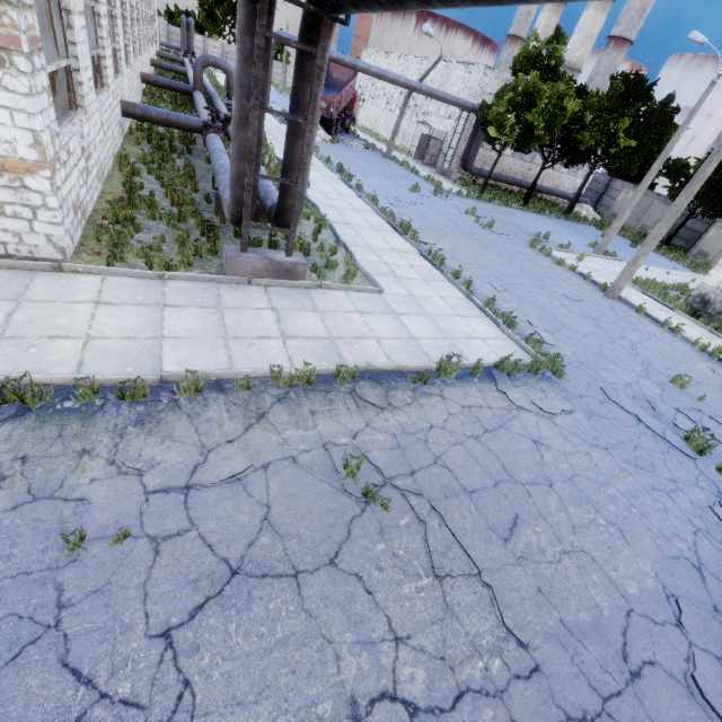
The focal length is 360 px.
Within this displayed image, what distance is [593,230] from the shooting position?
1171 inches

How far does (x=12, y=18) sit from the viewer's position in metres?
4.89

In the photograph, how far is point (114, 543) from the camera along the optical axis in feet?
11.4

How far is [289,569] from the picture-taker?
3738 millimetres

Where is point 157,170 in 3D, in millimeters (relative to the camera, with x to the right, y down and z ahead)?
(-6989, -6524, 12391)

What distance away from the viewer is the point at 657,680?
384cm

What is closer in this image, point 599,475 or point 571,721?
point 571,721

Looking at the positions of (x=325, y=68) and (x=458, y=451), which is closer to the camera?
(x=458, y=451)

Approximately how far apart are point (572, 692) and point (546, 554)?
1.40 m

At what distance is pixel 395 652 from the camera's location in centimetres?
342

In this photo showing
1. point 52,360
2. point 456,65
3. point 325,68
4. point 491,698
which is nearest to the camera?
point 491,698

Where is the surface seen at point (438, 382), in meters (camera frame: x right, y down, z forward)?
(1.51, 0.43, 7.03)

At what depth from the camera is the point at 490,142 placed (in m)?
25.5

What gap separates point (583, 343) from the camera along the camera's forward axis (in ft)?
34.5

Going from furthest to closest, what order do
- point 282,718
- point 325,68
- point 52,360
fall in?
point 325,68 > point 52,360 > point 282,718

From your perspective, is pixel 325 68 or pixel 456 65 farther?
pixel 456 65

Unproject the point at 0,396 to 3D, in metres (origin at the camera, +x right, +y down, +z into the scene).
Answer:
(-4.19, 0.41, 4.20)

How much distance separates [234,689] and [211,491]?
1832 millimetres

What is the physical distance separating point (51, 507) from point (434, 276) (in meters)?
10.5

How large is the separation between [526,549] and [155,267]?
8223mm

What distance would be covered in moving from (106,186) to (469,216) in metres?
17.4

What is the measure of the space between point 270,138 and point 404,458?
24.7 metres

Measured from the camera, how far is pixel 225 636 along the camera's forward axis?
318 cm
